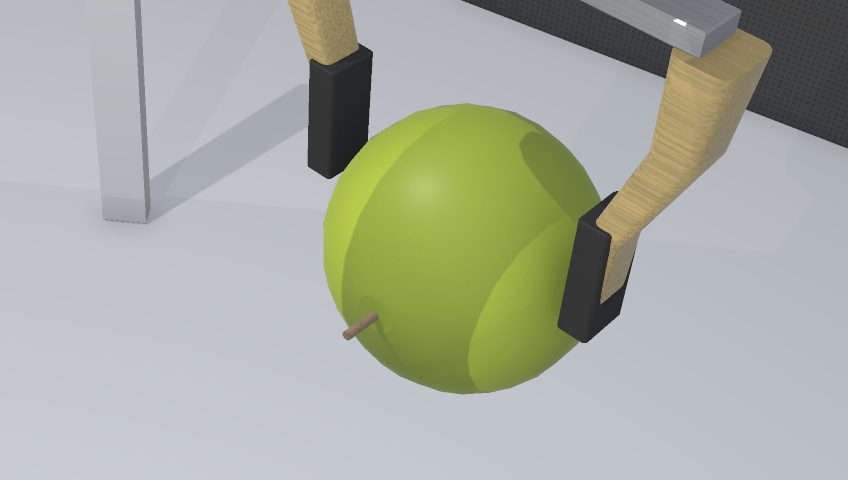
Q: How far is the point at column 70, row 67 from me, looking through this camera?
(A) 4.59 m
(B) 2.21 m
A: B
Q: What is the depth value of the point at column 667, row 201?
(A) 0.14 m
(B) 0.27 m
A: B
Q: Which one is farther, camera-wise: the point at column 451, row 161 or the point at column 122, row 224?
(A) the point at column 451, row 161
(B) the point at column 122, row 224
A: B
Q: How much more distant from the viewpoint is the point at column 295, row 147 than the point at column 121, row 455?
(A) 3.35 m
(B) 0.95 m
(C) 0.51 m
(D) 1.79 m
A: C
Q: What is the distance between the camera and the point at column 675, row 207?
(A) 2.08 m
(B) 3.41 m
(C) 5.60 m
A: A
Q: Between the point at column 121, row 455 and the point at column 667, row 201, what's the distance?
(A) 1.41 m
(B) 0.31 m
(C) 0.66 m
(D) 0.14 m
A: A
